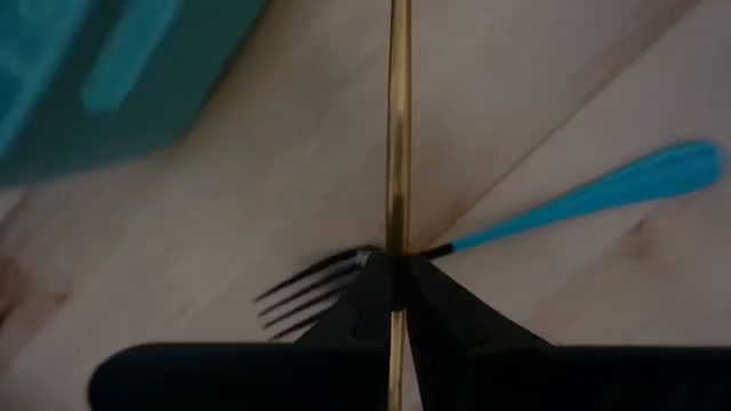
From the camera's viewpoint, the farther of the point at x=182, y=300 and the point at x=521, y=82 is the point at x=182, y=300.
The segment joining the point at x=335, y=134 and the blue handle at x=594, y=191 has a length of 0.102 metres.
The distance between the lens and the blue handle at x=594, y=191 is 0.141 metres.
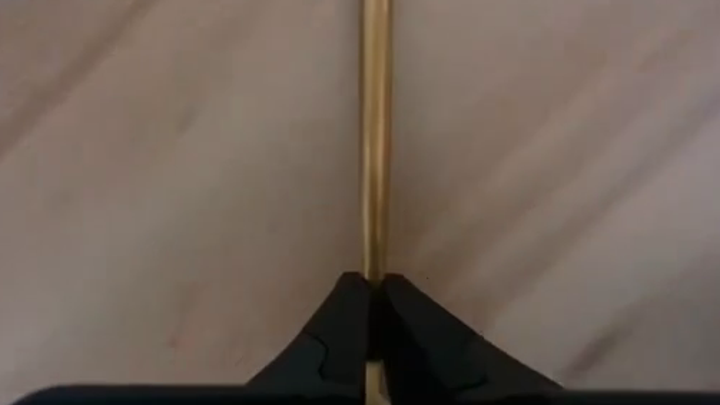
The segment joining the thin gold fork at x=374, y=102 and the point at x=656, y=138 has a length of 0.064 metres.
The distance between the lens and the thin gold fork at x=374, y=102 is 0.105 metres.
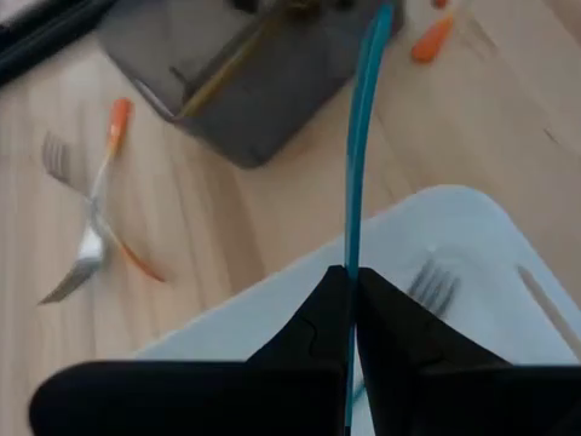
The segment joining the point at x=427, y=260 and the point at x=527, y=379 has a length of 0.193 metres.
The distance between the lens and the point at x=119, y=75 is 0.402 metres.
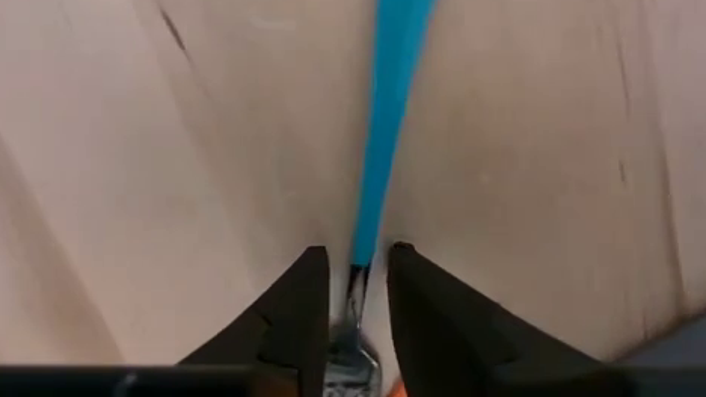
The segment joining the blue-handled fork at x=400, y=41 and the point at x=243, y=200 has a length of 0.046 metres.
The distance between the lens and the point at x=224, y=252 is 0.108 metres.
